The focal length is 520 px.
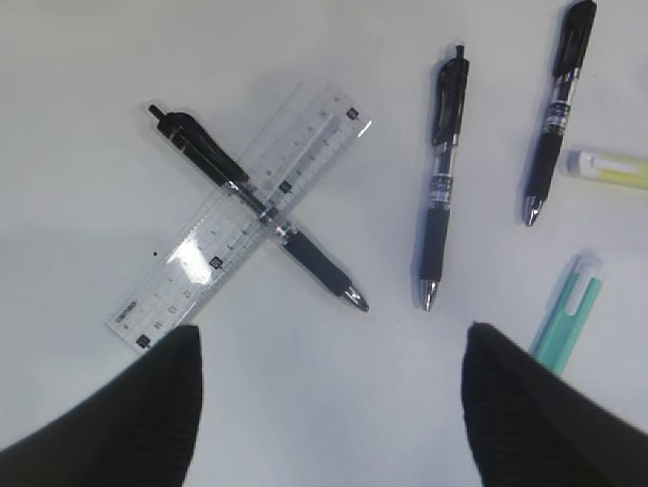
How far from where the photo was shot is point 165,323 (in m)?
0.254

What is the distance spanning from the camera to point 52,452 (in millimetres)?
72

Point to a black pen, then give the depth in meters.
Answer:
(254,208), 0.261 meters

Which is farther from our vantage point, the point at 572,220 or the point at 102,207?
the point at 572,220

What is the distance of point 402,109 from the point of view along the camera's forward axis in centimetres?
28.5

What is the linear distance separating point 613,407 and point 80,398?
27.9cm

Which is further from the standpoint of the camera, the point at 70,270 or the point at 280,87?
the point at 280,87

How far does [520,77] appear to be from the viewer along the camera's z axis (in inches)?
11.84

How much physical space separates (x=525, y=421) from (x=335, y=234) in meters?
0.190

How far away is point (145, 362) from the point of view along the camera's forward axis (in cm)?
9.9

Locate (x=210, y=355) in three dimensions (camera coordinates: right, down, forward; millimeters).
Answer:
(-55, 54, 258)

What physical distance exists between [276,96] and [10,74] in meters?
0.126

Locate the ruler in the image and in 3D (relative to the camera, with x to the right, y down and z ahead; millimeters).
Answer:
[239, 225], at (-42, -9, 260)

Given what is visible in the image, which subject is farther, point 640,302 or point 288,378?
point 640,302

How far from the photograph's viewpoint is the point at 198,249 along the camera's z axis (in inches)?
10.13

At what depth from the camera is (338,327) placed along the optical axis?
10.67 inches

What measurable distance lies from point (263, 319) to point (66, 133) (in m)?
0.130

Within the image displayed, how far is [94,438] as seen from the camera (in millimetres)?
76

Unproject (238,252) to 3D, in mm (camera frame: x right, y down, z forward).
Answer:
(-42, 4, 259)
